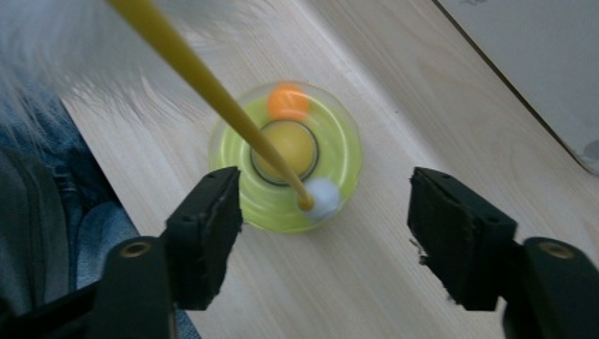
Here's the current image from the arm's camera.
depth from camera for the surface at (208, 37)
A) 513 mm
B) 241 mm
B
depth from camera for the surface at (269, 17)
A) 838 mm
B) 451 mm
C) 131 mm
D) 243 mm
D
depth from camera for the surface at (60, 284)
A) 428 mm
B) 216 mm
B
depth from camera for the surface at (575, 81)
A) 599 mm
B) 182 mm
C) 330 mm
B
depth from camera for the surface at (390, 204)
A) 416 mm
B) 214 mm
B
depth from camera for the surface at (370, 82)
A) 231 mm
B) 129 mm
A
